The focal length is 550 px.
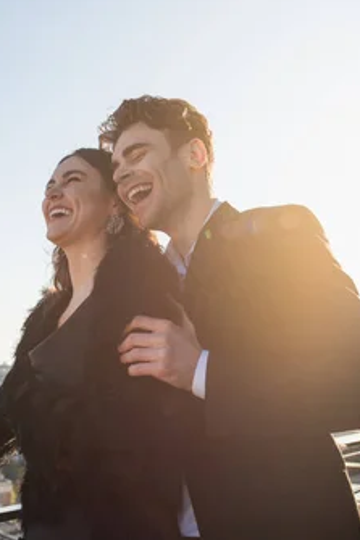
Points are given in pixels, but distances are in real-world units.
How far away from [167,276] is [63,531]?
55 cm

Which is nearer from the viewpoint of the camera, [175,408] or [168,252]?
[175,408]

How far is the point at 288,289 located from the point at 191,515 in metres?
0.48

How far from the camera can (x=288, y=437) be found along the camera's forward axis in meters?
1.03

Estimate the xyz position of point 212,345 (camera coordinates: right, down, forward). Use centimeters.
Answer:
(6, 14, 105)

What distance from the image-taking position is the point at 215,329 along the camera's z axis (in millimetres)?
1047

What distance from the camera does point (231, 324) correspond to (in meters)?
1.03

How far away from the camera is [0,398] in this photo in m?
1.48

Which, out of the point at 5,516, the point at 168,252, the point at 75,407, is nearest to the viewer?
the point at 75,407

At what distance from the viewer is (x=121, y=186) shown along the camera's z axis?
51.9 inches

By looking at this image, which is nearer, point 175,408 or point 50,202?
point 175,408

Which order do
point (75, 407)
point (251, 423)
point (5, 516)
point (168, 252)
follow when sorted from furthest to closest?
point (5, 516), point (168, 252), point (75, 407), point (251, 423)

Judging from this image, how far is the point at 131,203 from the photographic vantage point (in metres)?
1.32

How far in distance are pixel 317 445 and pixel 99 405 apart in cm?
41

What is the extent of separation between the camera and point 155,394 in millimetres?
1033

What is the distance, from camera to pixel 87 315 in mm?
1185

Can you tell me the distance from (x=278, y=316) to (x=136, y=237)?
18.4 inches

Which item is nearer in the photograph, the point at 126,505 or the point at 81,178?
the point at 126,505

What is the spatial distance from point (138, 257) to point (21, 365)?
0.43m

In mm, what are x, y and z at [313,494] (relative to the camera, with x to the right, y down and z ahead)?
(238, 402, 1034)

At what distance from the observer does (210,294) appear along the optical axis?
1.08 metres

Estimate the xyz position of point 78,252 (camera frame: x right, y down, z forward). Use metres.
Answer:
(-0.27, -0.05, 1.43)

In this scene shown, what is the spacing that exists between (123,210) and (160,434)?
62 cm
